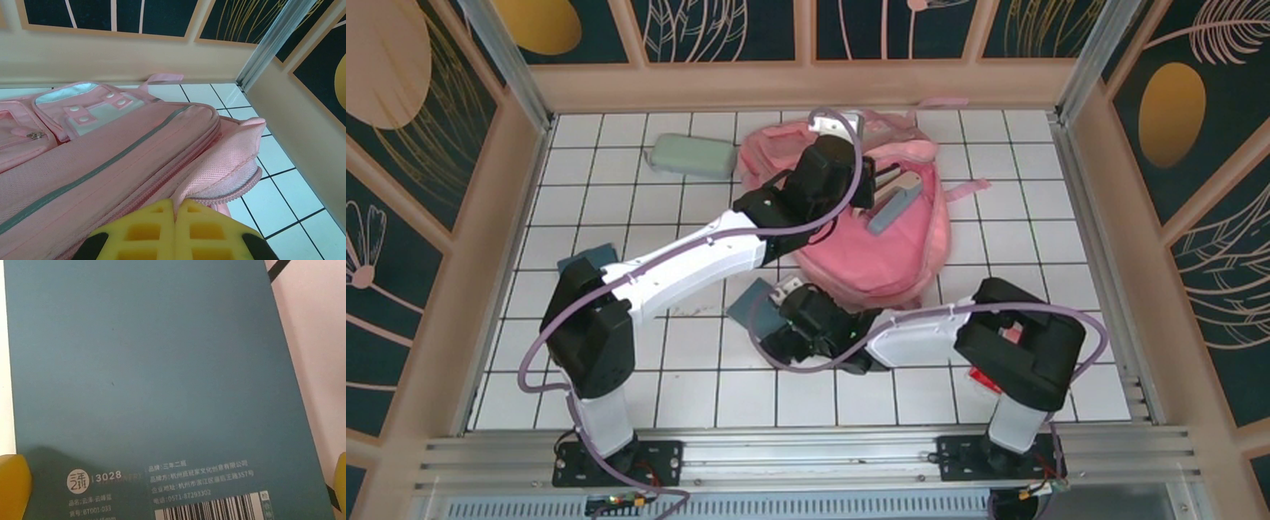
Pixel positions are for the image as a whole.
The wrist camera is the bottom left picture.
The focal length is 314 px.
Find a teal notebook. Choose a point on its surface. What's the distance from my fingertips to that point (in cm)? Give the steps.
Where the fingertips would meet: at (181, 471), depth ~ 9.3 cm
Teal notebook: at (151, 360), depth ~ 10.6 cm
Forward = object depth - fingertip depth = 10.6 - 9.3 = 1.3 cm
Right of the fingertips ~ -1.0 cm
Down from the fingertips ~ -3.3 cm
Distance = sqrt(forward**2 + right**2 + down**2) = sqrt(1.3**2 + (-1.0)**2 + (-3.3)**2) = 3.7 cm
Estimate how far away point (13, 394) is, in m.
0.105
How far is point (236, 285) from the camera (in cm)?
11.1
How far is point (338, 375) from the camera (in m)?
0.108
